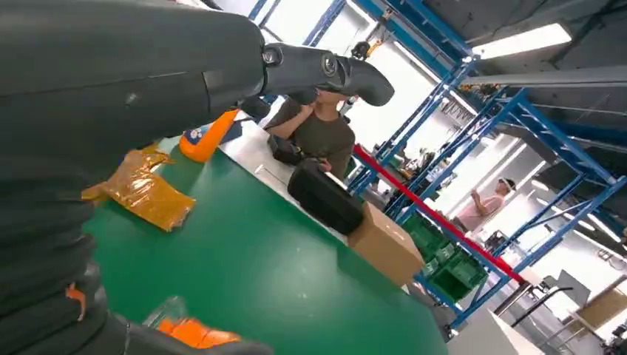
Estimate depth: point (171, 296). Answer in meters. Round it. 0.4 meters
What depth does the camera see point (344, 155) at, in meters? Round it. 1.5 meters
Give me the range from the camera to point (330, 134). Answer in meters. Round it. 1.5 meters
Measure point (330, 134) to point (171, 296), straight line. Answer in meters. Round it. 1.2 meters
Between point (324, 205) and point (344, 155), how far is it, in meters? Round it. 0.6 meters
Quick one: depth of point (324, 205), in meters? Round it. 1.0 meters
